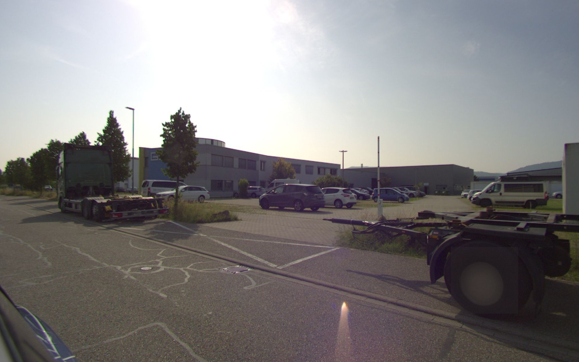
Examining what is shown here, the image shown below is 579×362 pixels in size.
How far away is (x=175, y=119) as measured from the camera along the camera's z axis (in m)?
14.7

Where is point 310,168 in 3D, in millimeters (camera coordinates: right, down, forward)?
(4405, -2545, 62663)

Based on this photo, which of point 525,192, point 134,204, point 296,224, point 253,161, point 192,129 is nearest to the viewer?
point 296,224

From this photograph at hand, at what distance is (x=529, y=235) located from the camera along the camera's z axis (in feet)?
11.1

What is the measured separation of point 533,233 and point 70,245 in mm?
9580

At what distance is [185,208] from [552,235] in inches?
539

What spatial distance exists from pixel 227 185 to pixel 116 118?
25138 millimetres

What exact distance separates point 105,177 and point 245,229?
1227 centimetres

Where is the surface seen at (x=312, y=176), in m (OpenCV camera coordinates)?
(4.75, -0.85, 63.04)

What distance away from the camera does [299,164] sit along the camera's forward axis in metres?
59.8

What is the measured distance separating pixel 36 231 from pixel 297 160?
166ft

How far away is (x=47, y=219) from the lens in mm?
14510

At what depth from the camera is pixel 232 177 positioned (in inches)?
1743

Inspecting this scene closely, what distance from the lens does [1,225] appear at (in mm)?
11814

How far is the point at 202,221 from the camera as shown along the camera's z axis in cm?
1239

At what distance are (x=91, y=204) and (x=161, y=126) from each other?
4.64 metres

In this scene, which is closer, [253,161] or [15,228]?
[15,228]

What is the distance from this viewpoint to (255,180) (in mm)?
49761

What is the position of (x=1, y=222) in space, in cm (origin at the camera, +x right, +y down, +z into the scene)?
(-1225, 173, 1273)

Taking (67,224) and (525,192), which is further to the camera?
(525,192)

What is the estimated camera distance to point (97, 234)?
9.80m

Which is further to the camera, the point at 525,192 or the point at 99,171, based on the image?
the point at 525,192

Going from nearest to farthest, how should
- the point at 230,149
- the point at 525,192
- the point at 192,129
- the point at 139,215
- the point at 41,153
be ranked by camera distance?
1. the point at 139,215
2. the point at 192,129
3. the point at 525,192
4. the point at 41,153
5. the point at 230,149
